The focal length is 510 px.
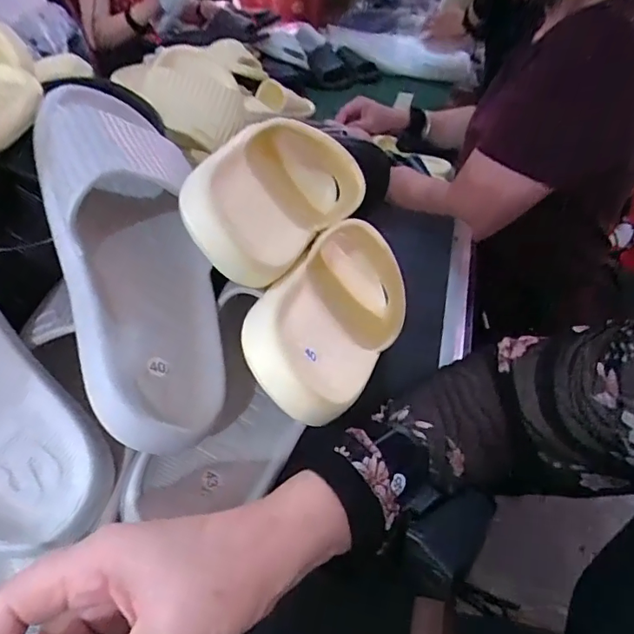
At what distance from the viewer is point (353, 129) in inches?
38.35

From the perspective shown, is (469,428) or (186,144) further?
(186,144)

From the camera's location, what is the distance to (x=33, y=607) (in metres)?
0.20

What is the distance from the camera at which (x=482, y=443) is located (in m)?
0.34

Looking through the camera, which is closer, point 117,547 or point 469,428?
point 117,547

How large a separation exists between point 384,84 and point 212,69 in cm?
117.1

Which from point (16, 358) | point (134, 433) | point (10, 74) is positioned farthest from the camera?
point (10, 74)

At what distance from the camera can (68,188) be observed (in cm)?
29.3

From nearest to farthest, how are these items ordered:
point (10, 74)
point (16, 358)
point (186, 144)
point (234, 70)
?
point (16, 358) → point (10, 74) → point (186, 144) → point (234, 70)

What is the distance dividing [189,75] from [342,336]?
305 mm

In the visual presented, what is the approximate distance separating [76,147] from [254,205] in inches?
4.41

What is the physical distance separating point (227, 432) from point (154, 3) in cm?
222.2

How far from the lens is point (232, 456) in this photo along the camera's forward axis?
339 millimetres

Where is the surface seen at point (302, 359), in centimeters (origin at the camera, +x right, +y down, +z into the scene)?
(-0.8, 2.5, 30.2)

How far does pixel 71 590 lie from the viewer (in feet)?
0.66

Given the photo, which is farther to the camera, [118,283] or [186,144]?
[186,144]

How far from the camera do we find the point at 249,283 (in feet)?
1.03

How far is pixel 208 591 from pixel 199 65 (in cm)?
47.3

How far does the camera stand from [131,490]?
292 millimetres

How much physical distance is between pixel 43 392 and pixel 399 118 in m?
0.95

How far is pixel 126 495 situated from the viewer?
0.29m

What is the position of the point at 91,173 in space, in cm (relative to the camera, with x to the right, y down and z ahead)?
(-12.6, -8.1, 28.7)

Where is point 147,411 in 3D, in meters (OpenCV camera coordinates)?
(-0.092, 0.051, 0.277)
